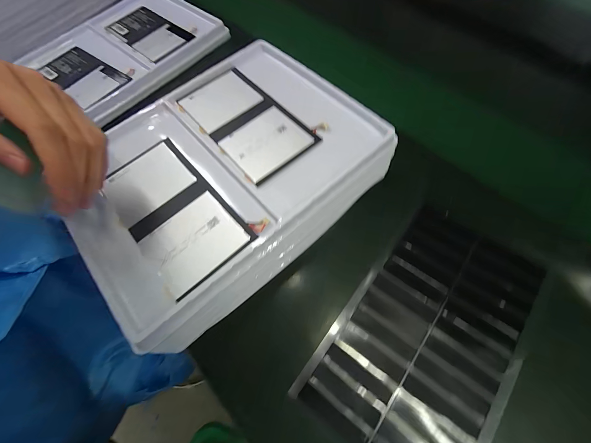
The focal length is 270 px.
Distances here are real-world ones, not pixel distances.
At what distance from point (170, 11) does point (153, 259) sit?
0.535m

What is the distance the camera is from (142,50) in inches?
19.10

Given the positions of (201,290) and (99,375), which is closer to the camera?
(201,290)

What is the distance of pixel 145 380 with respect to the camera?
0.387 meters

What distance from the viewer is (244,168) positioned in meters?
0.290

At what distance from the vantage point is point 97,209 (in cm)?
28.0

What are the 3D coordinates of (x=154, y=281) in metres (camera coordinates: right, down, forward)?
(-0.128, 0.055, 0.246)

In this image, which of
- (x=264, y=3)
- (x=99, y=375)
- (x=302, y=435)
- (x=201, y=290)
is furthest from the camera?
(x=264, y=3)

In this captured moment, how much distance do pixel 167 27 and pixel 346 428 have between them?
2.195 ft

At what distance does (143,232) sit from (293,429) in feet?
0.785

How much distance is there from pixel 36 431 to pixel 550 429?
1110mm

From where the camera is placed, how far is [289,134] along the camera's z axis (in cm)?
30.4

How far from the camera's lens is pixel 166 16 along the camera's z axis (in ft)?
1.708

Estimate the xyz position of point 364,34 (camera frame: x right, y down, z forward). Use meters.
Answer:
(0.150, -0.402, 0.580)

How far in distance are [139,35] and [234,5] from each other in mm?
292

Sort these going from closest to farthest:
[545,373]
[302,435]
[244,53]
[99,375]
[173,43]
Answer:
[302,435] → [99,375] → [244,53] → [173,43] → [545,373]

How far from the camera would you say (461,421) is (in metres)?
0.390

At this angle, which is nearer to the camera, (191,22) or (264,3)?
(191,22)

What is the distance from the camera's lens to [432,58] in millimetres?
485

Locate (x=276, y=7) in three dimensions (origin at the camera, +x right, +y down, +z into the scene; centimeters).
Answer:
(-4.5, -51.4, 64.9)

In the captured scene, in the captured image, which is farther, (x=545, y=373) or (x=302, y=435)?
(x=545, y=373)

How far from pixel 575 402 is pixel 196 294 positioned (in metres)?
1.098

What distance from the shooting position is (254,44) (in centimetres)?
36.4
